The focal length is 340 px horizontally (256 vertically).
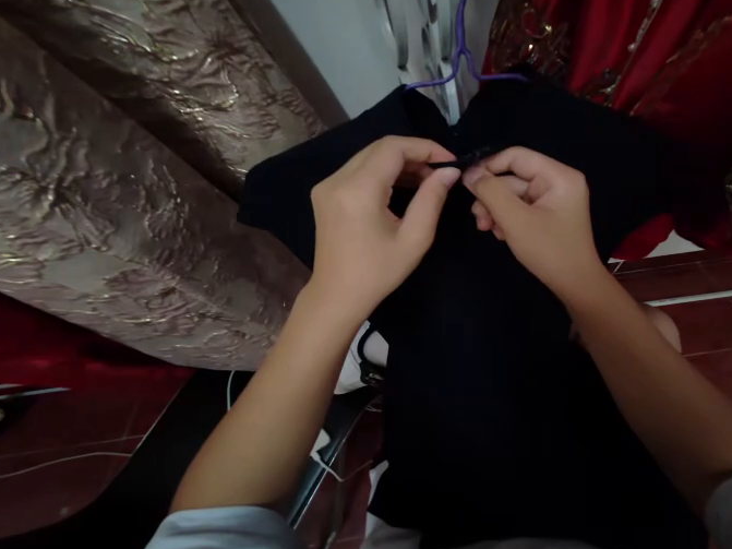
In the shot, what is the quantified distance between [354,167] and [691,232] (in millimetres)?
358

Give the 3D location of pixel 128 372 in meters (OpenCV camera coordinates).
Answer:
(-0.395, 0.229, 0.711)

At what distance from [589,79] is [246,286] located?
543 mm

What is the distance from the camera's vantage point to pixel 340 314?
22.3cm

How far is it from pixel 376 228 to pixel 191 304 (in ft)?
1.13

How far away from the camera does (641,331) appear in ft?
0.61

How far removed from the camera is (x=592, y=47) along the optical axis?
35.8 centimetres

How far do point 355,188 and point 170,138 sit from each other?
36.1cm

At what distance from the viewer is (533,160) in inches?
7.96

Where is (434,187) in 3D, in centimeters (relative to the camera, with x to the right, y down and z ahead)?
(4.2, -6.8, 20.6)

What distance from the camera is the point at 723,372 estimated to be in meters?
0.91

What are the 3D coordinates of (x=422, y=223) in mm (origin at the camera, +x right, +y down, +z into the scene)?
(35, -40, 206)

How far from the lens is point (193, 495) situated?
0.25 meters

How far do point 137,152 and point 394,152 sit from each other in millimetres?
287

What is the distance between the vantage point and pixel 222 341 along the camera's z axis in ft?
1.76

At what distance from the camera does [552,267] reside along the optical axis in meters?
0.20

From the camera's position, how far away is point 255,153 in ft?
1.50
